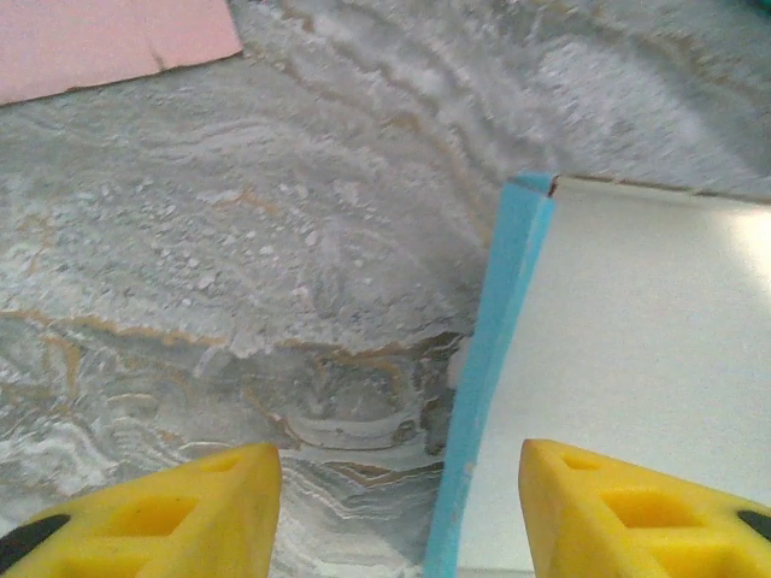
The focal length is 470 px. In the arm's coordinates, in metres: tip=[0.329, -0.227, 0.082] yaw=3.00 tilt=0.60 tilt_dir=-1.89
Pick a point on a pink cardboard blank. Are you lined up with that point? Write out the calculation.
Pink cardboard blank: pixel (63, 45)
Where the gripper would land if lowered straight down: (374, 421)
Offset right in the image ≈ -0.104 m
Offset up in the image ≈ 0.123 m
Image right, in the arm's axes = (cos(yaw), sin(yaw)) = (cos(3.00), sin(3.00)) = (-0.990, 0.141)
Image up, in the arm's axes = (-sin(yaw), cos(yaw)) = (-0.141, -0.990)
Move = offset right × image right + offset up × image up = -0.104 × (-0.990, 0.141) + 0.123 × (-0.141, -0.990) = (0.086, -0.136) m
Target = tip + move = (0.329, -0.227) + (0.086, -0.136) = (0.415, -0.363) m
Distance to move = √(0.086² + (-0.136)²) = 0.161 m
Lined up (within 0.02 m)? 0.161 ≥ 0.02, so no
